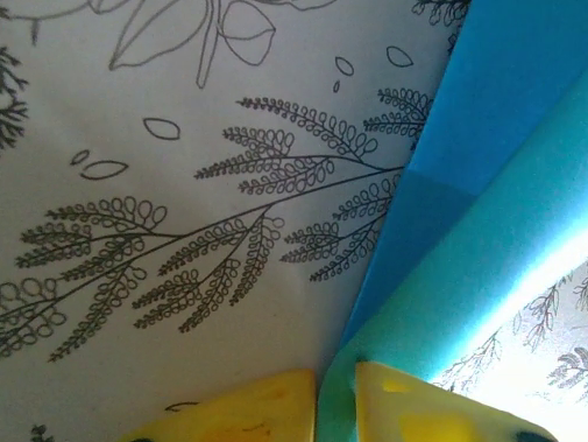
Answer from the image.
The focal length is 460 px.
[request] Give me the depth of the spot at pixel x=356, y=230. Measure in inches. Leave out the unit.
[reply] 3.6
[request] Depth reading at the spot at pixel x=242, y=241? Measure in inches. Leave out the unit.
[reply] 3.1
[request] What's the difference between how far the spot at pixel x=277, y=260 is and how far the spot at pixel x=86, y=71 is from the camera? Measure in inches. Leave out the unit.
[reply] 0.8
[request] Please verify whether the lens is less than 6.5 inches from the spot at pixel x=91, y=198. Answer yes or no.
[reply] yes
[request] what depth is the spot at pixel x=197, y=121 at
Measure in inches. Leave out the unit.
[reply] 2.8
[request] At what distance from the camera does the spot at pixel x=467, y=336 appear? Measure in inches. Leave out the unit.
[reply] 3.6
